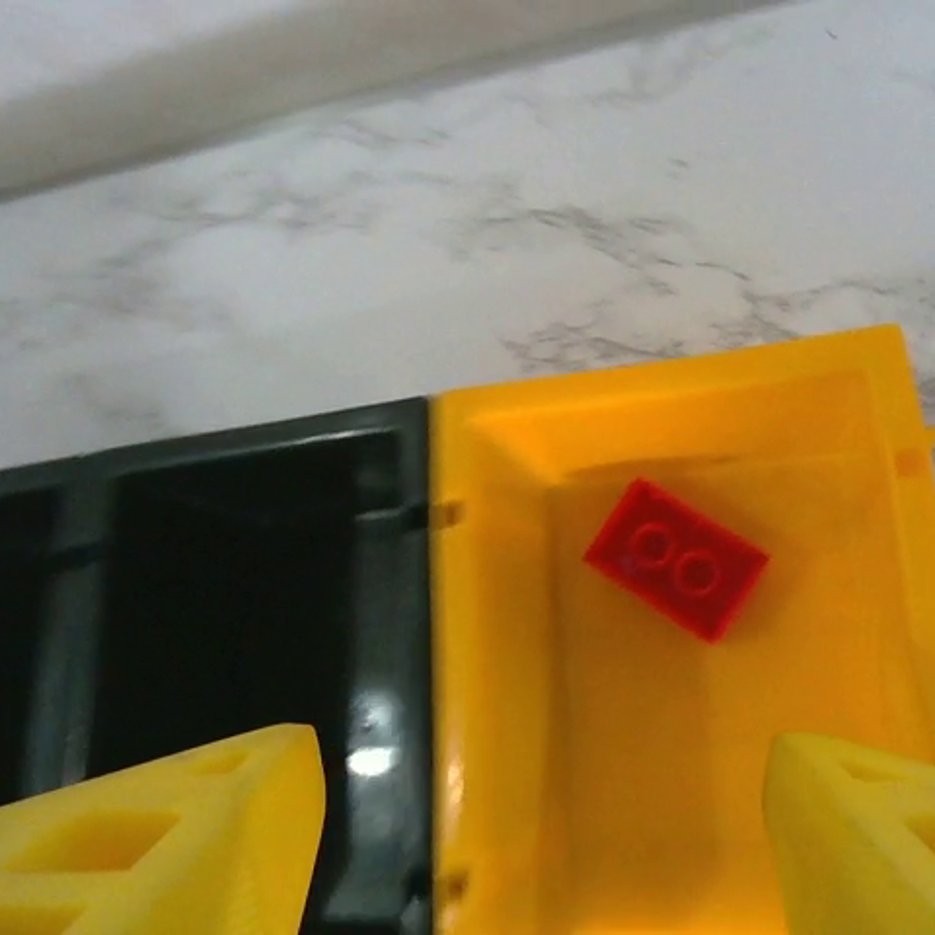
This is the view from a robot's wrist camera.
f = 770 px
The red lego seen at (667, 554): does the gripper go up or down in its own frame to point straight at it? Down
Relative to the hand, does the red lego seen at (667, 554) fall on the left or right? Right
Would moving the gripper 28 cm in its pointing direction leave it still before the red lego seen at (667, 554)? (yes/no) No
